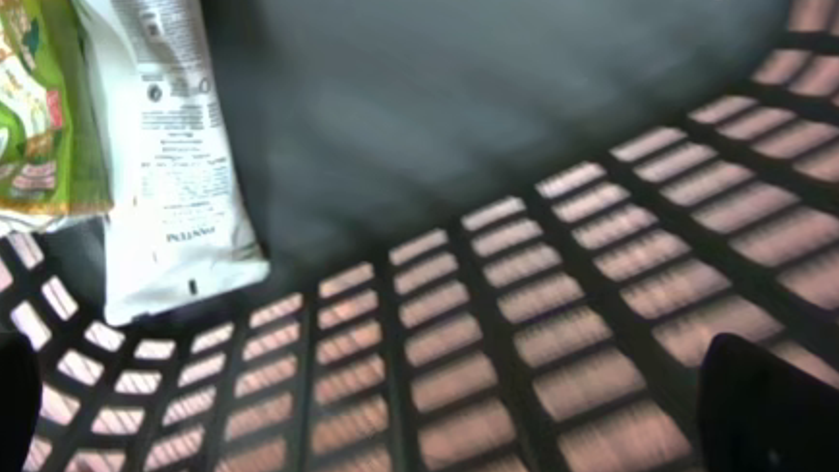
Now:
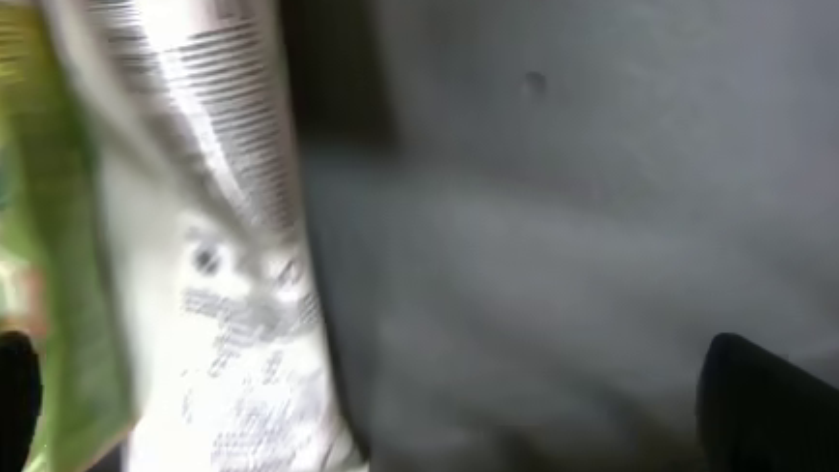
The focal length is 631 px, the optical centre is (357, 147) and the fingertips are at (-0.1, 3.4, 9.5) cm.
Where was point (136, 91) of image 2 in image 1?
out of view
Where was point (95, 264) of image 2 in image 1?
[88, 99]
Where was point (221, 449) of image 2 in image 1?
[166, 218]
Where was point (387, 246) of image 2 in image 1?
[266, 101]
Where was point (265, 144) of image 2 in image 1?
[184, 9]
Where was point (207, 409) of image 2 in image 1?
[157, 189]
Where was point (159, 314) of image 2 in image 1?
[126, 132]
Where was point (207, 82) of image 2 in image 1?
out of view
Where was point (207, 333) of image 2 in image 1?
[155, 139]
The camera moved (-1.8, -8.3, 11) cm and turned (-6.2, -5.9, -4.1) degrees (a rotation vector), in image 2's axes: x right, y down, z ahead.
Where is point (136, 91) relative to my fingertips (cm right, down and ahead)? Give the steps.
Match in image 1: out of view, so can't triangulate
Depth by eye ≈ 13.1 cm
Right of the camera = (x - centre x) × depth / focal length = (136 - 357) × 13.1 / 631 = -4.6 cm
Down from the camera = (y - centre y) × depth / focal length = (91 - 147) × 13.1 / 631 = -1.2 cm
Offset = (right, down, depth) - fingertips = (-4.6, -1.2, 13.1) - (-0.1, 3.4, 9.5) = (-4.5, -4.6, 3.6) cm
Between the fingers? no
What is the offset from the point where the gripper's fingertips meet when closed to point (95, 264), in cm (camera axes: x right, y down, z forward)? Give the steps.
Match in image 1: (88, 99)
Lens distortion: small
With the camera's turn undone = (88, 99) rotated by (6.2, 5.9, 4.1) degrees = (165, 16)
Parallax in y = 16 - 264 = -248 px
Pixels from centre = 16 - 147 = -131 px
Depth = (focal length × move down - pixels from centre × move ahead) / parallax = (631 × (-8.3) - (-131) × 11) / (-248) = (-5237.3 - (-1441)) / (-248) = -3796.3 / (-248) = 15.3 cm
Right of the camera = (x - centre x) × depth / focal length = (95 - 357) × 15.3 / 631 = -6.4 cm
Down from the camera = (y - centre y) × depth / focal length = (264 - 147) × 15.3 / 631 = 2.8 cm
Offset = (right, down, depth) - fingertips = (-6.4, 2.8, 15.3) - (-0.1, 3.4, 9.5) = (-6.3, -0.6, 5.8) cm
Between the fingers? no
